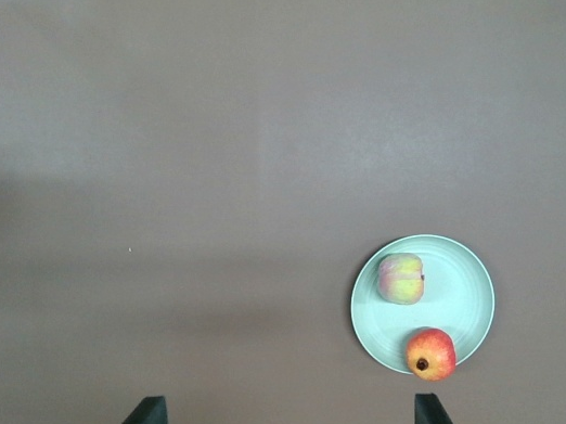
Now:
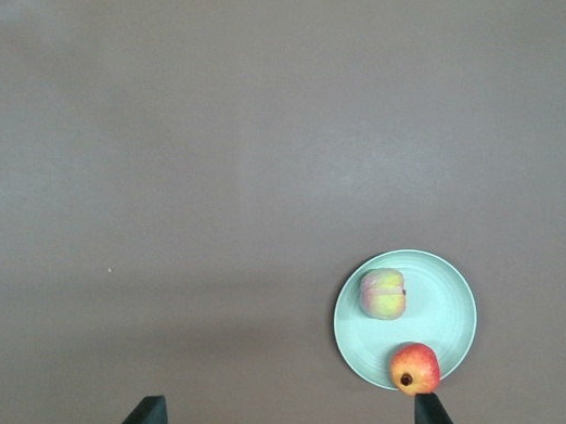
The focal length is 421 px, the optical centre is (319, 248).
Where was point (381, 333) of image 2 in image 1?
[398, 317]
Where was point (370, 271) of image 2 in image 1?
[388, 256]
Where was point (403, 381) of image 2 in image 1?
[419, 365]
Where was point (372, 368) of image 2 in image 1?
[388, 352]
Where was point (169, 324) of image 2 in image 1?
[187, 304]
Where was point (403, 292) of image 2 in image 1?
[422, 277]
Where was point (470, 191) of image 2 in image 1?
[492, 176]
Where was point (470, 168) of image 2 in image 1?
[493, 153]
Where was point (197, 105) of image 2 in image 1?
[217, 85]
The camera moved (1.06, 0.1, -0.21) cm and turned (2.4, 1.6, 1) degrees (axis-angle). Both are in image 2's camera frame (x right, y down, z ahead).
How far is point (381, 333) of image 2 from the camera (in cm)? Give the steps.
Match in image 1: (398, 317)
Lens distortion: small
Without the rotation = (398, 317) rotated by (-2.4, -1.6, -1) degrees = (388, 334)
Parallax in x = 388 - 381 = 7 px, too small to triangulate
Estimated depth: about 66.9 cm
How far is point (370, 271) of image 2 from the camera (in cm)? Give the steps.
Match in image 1: (388, 256)
Lens distortion: small
Without the rotation = (388, 256) rotated by (-2.4, -1.6, -1) degrees = (376, 272)
Parallax in x = 376 - 370 = 6 px, too small to triangulate
Estimated depth: about 65.6 cm
